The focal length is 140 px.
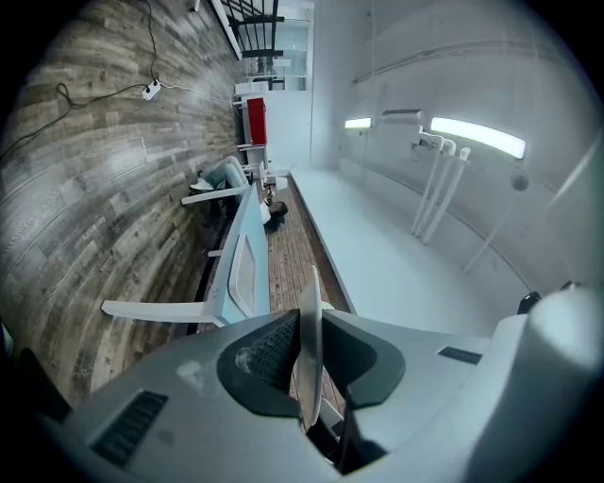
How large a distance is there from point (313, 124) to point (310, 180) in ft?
6.479

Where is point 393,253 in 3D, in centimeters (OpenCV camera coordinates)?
(103.8, 14.7, 151.8)

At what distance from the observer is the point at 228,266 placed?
1.602ft

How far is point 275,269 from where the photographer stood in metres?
1.509

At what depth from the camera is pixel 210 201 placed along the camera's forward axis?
5.178ft

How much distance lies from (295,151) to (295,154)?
0.088 metres

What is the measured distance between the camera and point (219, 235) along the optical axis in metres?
1.961

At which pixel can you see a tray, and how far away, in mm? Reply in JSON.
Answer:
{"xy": [243, 274], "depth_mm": 551}

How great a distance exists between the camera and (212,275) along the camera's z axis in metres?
1.476

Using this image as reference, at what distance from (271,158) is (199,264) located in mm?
3846

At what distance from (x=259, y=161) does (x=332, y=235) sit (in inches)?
138.58

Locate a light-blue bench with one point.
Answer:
[251,211]

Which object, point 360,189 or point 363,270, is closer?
point 363,270

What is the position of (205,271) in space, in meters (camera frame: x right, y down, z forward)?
(-1.161, 0.357, 1.454)

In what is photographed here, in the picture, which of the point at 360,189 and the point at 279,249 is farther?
the point at 360,189

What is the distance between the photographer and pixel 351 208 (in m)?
2.348

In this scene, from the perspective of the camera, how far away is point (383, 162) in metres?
2.568

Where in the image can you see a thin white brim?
[311, 286]

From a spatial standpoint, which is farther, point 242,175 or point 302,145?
point 302,145

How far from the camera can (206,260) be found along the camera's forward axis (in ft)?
4.971
